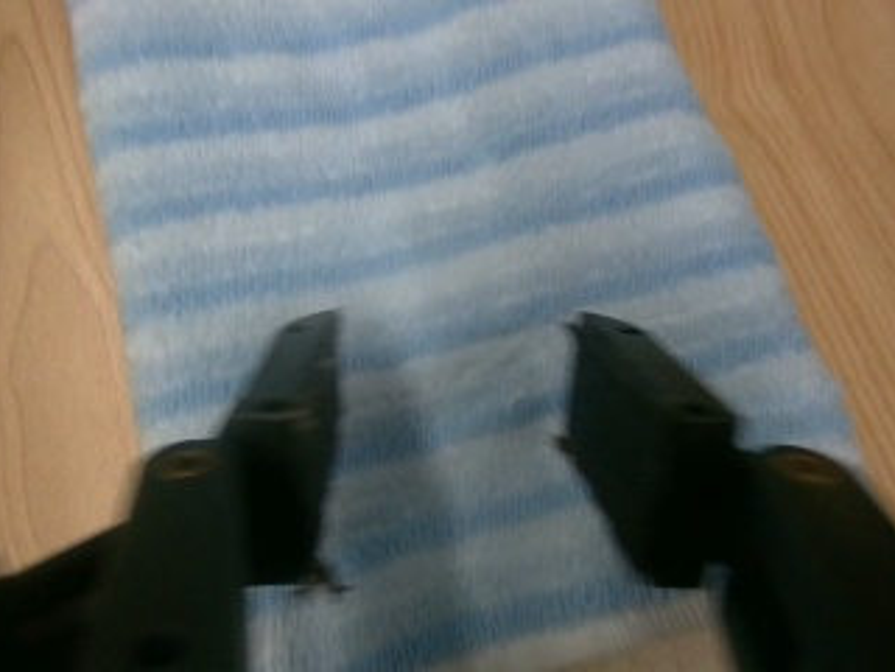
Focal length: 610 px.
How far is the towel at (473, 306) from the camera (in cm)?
14.9
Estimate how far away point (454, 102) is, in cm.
16.0
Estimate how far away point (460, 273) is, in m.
0.149
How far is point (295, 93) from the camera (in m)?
0.159
